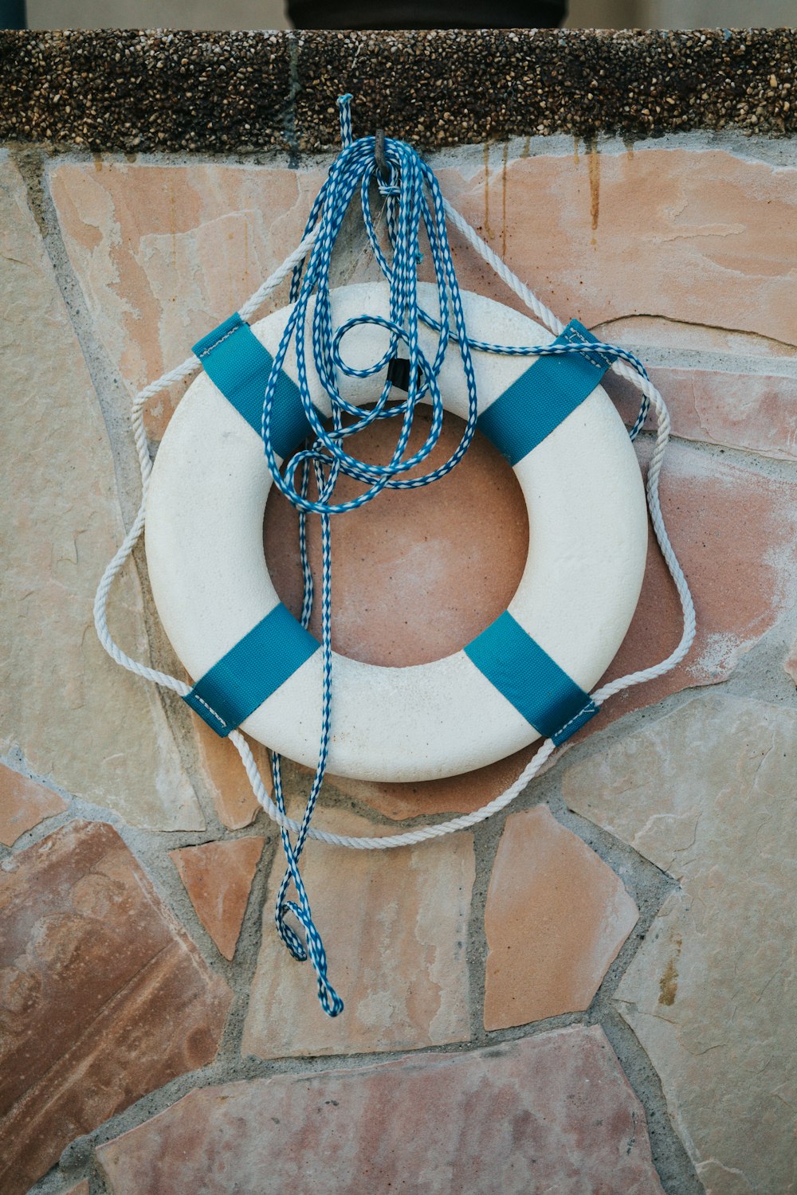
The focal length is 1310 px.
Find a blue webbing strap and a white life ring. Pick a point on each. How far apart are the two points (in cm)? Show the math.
Blue webbing strap: at (251, 380), depth ≈ 184.0 cm
White life ring: at (443, 688), depth ≈ 186.7 cm
Gap in the image plane ≈ 51.4 cm
Depth gap = 186.7 − 184.0 = 2.7 cm
Distance = √(gap in the image plane² + depth gap²) = √(51.4² + 2.7²) = 51.5 cm
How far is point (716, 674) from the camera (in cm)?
199.9
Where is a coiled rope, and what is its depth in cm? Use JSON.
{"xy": [331, 454], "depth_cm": 178.3}
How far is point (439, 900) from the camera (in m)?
2.01
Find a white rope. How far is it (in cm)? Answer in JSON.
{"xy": [548, 746], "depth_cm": 191.3}
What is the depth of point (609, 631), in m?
1.86
